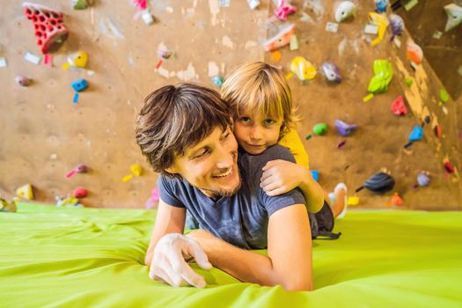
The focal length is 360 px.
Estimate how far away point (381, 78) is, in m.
2.45
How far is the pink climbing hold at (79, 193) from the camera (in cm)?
260.0
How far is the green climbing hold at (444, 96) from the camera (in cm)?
271.5
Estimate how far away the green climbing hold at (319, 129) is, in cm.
249.8
